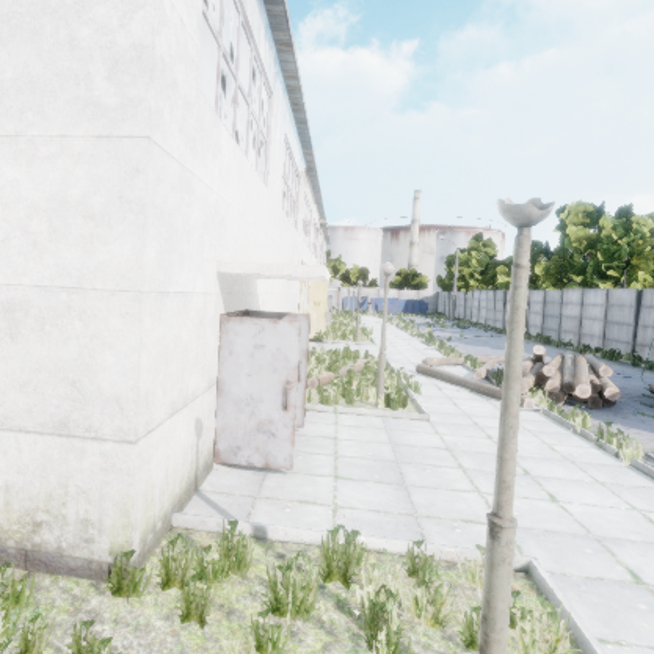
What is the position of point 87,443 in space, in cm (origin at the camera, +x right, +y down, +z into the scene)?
(-216, 104, 427)

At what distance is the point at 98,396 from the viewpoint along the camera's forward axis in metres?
4.24

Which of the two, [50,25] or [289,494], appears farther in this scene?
[289,494]

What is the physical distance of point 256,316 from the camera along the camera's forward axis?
951 cm

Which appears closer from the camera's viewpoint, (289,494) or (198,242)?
(198,242)

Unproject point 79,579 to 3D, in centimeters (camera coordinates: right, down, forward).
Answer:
(-225, 227, 434)

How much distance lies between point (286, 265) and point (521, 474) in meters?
5.06

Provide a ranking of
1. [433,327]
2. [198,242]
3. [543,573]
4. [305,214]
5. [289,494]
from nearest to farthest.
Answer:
[543,573], [198,242], [289,494], [305,214], [433,327]

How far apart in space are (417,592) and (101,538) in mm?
2765

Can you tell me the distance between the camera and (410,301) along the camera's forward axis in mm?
72837

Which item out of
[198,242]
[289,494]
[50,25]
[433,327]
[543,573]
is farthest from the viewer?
[433,327]

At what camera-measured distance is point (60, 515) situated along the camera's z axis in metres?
4.32

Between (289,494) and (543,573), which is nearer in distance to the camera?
(543,573)

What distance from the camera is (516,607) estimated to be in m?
4.44

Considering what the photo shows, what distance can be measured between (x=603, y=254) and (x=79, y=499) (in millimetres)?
34819

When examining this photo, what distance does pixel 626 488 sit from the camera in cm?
831

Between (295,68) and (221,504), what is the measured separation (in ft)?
32.7

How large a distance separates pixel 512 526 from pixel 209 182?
4883mm

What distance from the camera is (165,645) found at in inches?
146

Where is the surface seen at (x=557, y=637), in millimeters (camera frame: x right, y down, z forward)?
(1645, 2267, 4031)

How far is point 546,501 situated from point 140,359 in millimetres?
5974

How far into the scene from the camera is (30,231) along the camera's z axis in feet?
13.6

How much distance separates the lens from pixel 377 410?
11499 mm
